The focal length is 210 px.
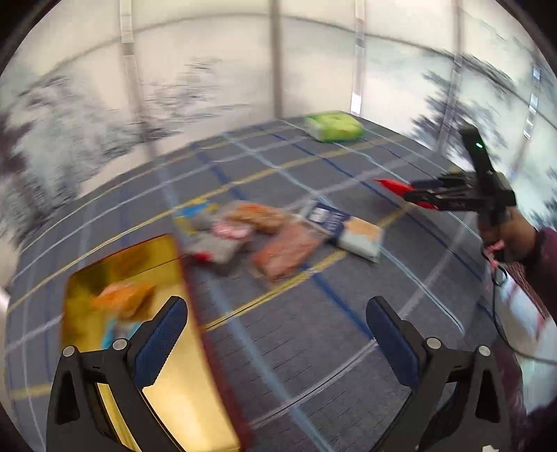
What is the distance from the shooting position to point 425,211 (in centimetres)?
31.7

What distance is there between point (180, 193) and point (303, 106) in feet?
2.249

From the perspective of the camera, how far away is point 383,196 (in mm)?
345

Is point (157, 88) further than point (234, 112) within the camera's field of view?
No

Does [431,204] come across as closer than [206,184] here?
Yes

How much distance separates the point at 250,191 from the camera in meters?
0.359

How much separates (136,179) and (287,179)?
368mm

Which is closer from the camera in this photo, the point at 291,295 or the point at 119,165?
the point at 291,295

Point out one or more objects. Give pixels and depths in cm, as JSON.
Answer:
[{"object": "gold tin", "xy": [186, 382], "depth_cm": 15.9}]

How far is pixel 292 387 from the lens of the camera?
0.159 metres

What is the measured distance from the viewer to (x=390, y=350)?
0.242 ft

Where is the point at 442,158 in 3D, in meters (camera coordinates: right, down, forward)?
(0.527, -0.249, 0.498)

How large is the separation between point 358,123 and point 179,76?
56.1 centimetres

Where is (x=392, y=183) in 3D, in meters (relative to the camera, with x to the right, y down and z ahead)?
(0.184, -0.085, 0.300)

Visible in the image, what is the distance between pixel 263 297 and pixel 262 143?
1.363 feet

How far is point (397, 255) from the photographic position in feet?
0.843

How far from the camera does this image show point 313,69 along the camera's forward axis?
68.2cm

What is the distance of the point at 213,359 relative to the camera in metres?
0.171
